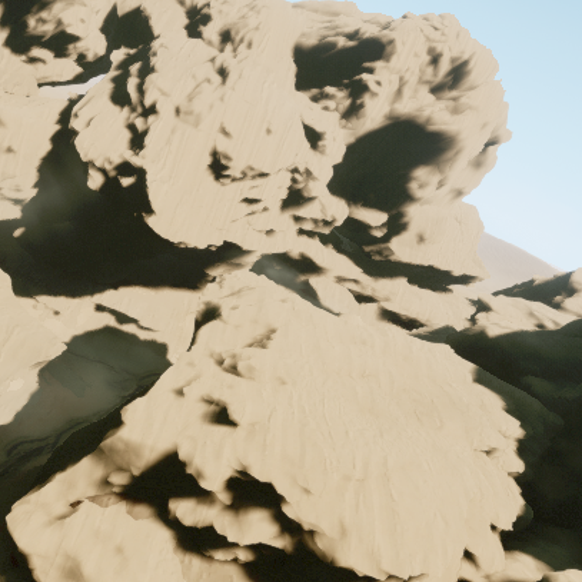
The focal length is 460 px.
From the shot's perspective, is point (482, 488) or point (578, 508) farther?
point (578, 508)

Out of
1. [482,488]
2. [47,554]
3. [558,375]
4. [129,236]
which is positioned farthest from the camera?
[129,236]

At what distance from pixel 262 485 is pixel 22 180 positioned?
48.8m

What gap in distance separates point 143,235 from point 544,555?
4731cm

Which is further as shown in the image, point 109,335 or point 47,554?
point 109,335

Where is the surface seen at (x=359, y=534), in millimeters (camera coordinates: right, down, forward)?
(3386, 12269, 22386)

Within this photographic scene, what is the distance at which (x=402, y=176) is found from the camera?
267 ft

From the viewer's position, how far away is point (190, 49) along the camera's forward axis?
62944 millimetres

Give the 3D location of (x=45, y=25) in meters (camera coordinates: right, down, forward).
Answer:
(-30.63, -32.62, 57.13)

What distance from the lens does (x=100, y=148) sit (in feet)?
178

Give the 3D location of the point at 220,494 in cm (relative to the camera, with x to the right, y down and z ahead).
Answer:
(-391, 1125, 2412)

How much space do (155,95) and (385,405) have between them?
1870 inches

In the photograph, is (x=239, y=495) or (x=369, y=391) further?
(x=369, y=391)

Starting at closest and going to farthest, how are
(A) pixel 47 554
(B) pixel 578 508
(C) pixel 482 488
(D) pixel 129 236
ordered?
(A) pixel 47 554, (C) pixel 482 488, (B) pixel 578 508, (D) pixel 129 236

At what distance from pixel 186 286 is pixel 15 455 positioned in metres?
41.8

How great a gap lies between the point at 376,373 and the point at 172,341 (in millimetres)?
37487

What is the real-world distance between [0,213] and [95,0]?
2965 centimetres

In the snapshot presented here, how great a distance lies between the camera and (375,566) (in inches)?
846

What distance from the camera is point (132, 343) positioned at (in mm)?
60221

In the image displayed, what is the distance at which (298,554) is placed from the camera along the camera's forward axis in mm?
22662

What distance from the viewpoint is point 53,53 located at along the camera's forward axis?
61664mm

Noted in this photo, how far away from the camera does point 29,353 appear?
37.8m

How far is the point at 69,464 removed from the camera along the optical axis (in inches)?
1045
